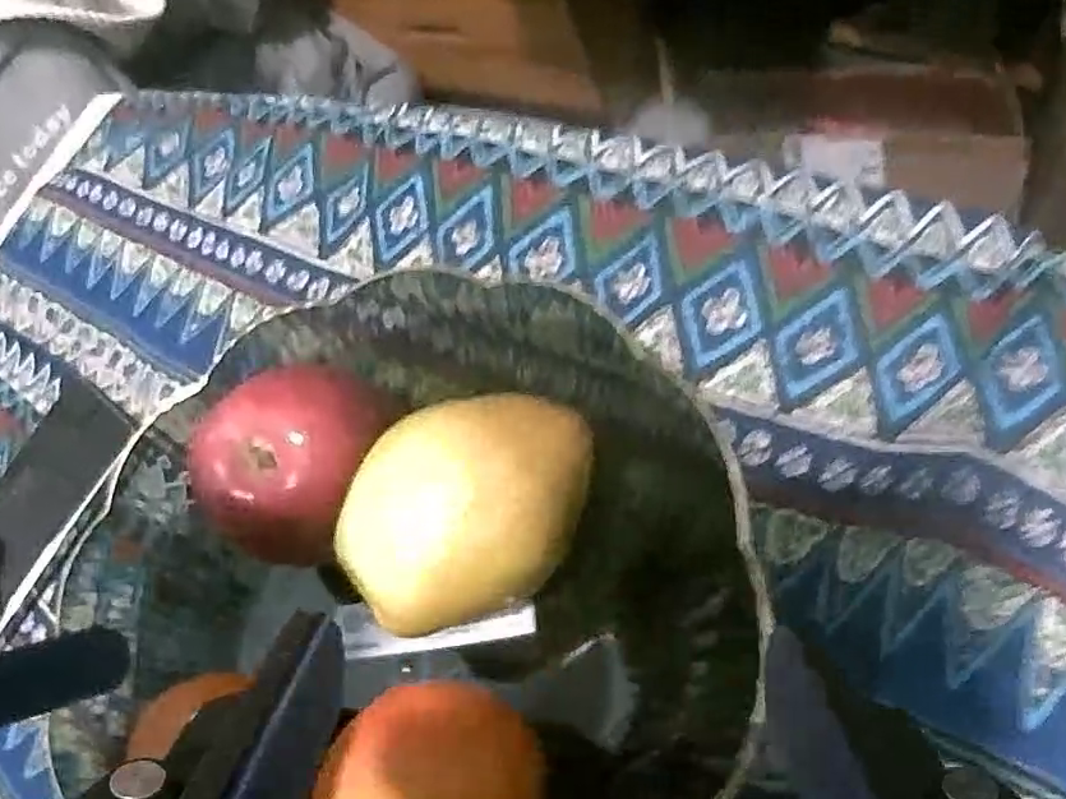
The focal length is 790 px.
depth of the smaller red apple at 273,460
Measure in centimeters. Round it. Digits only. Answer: 23
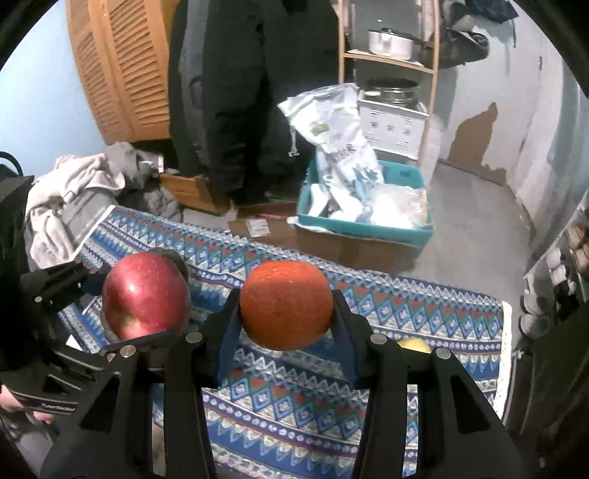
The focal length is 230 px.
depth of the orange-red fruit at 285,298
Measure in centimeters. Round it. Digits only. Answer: 9
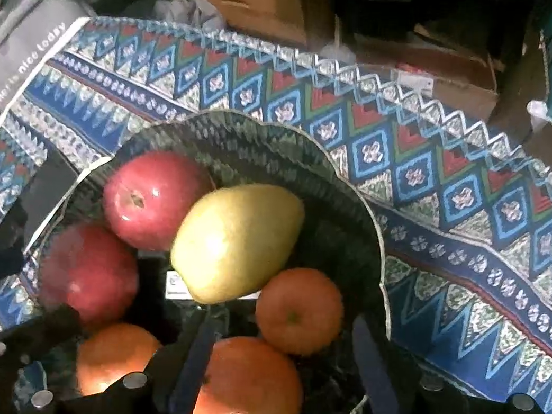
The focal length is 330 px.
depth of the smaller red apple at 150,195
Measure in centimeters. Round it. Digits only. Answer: 18
